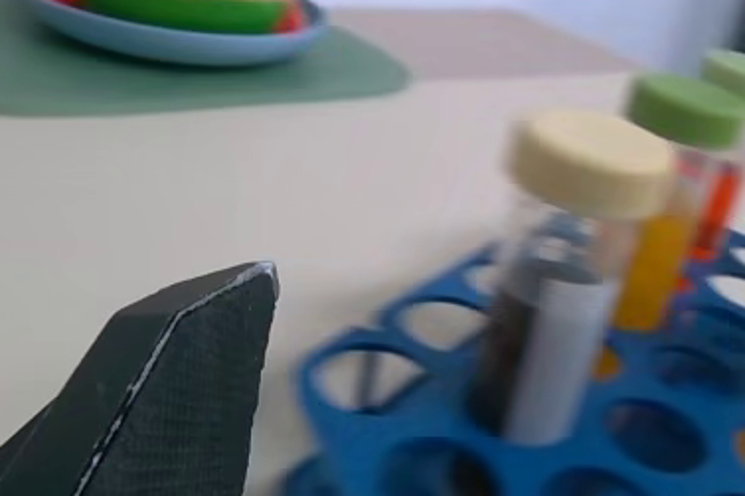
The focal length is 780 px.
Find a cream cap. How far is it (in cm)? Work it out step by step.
Position in the image: (591, 165)
Opposite edges: (513, 137), (669, 189)
Span in the image = √((669 − 513)² + (189 − 137)²) = 164 px
True span ≈ 3.6 cm
Distance from the camera = focal length × true span ÷ span in the image = 780 × 3.6 ÷ 164 = 17.1 cm
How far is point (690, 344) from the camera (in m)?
0.237
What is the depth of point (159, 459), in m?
0.068
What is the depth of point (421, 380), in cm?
19.7
